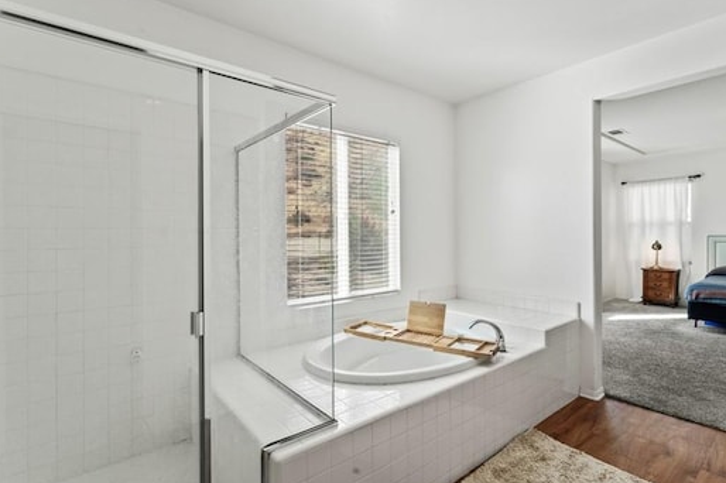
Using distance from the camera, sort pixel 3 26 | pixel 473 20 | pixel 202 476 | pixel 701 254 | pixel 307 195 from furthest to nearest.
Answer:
pixel 701 254 → pixel 473 20 → pixel 307 195 → pixel 202 476 → pixel 3 26

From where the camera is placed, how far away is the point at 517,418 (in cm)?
231

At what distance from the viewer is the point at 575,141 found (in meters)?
2.88

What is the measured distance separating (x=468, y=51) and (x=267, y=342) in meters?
2.28

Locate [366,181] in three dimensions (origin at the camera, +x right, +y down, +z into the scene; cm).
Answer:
(3, -47, 305)

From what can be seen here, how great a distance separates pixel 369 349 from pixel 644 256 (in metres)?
6.19

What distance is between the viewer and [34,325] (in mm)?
1591

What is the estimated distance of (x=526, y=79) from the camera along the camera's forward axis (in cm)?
316

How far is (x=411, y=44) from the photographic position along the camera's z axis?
101 inches

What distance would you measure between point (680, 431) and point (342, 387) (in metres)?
2.11

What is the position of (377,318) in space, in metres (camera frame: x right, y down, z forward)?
(0.12, 0.61, 3.06)

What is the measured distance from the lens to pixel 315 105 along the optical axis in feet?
6.12

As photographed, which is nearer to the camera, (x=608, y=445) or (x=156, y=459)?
(x=156, y=459)

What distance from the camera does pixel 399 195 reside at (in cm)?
324

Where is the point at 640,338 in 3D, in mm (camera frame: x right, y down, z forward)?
(3118, 1091, 4316)

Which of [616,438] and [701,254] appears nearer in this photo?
[616,438]

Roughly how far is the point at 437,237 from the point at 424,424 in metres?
2.02

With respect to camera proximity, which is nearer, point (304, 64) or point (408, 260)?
point (304, 64)

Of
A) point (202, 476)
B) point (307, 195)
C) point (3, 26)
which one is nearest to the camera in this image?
point (3, 26)

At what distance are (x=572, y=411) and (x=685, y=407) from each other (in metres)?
0.77

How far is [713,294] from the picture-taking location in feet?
14.9

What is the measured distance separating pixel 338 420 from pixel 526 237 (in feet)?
7.53

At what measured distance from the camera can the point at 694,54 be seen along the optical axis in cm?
232
